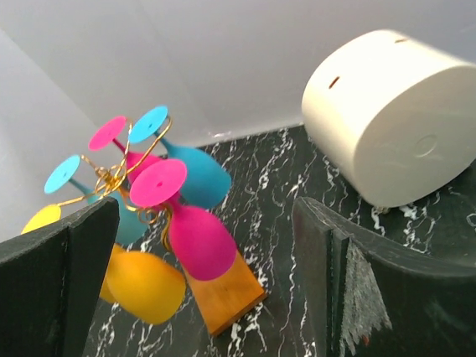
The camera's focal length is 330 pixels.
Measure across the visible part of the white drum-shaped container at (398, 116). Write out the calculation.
Real span ≈ 27.9 cm
Edge pixels: (345, 44), (459, 173)
Span in pixels = √((459 - 345)² + (173 - 44)²) = 172 px
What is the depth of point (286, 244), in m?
0.640
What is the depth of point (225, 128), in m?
0.987
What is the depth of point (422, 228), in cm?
53.2
